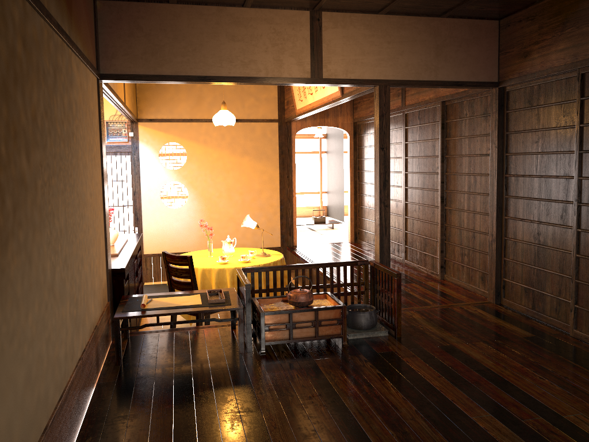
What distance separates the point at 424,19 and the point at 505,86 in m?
0.93

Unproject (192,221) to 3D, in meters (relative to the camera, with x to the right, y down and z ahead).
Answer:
(-1.59, 0.23, 7.94)

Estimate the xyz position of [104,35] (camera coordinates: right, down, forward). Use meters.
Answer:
(-1.43, -1.29, 3.85)

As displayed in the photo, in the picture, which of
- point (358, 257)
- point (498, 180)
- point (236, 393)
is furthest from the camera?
point (358, 257)

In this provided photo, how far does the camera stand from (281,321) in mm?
3672

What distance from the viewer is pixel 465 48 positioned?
4528mm

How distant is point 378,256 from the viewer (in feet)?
14.8

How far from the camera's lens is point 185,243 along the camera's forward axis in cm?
794

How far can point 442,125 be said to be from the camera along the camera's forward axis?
565 cm

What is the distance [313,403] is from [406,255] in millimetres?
4079

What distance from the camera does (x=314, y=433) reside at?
2556 millimetres

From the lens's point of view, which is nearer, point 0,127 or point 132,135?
point 0,127

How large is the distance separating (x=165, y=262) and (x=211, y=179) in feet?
10.3

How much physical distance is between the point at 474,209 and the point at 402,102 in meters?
1.98

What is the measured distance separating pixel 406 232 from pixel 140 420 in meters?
4.59

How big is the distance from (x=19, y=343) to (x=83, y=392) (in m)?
1.17

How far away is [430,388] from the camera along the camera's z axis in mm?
3036

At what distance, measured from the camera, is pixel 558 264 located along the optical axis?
4065mm

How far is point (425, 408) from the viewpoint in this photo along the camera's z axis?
2790 mm

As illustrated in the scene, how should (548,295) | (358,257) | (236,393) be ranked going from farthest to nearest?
1. (358,257)
2. (548,295)
3. (236,393)

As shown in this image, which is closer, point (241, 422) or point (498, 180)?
point (241, 422)

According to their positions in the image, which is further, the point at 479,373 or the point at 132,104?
the point at 132,104

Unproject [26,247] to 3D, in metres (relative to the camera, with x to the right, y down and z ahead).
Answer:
(-0.99, 0.15, 1.88)
